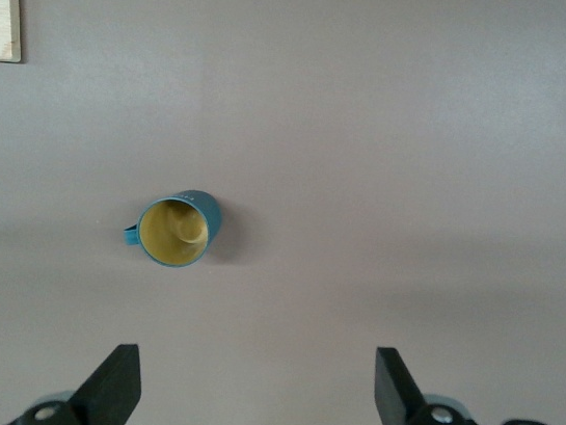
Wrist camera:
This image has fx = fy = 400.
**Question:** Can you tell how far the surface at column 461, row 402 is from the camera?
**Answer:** It's roughly 0.586 metres from the lens.

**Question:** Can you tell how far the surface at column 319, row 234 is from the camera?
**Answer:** It's roughly 0.547 metres from the lens.

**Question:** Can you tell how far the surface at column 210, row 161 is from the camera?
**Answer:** It's roughly 0.534 metres from the lens.

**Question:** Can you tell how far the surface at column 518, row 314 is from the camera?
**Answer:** It's roughly 0.557 metres from the lens.

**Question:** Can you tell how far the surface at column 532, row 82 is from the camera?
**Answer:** It's roughly 0.500 metres from the lens.

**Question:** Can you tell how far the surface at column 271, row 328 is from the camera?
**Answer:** It's roughly 0.575 metres from the lens.

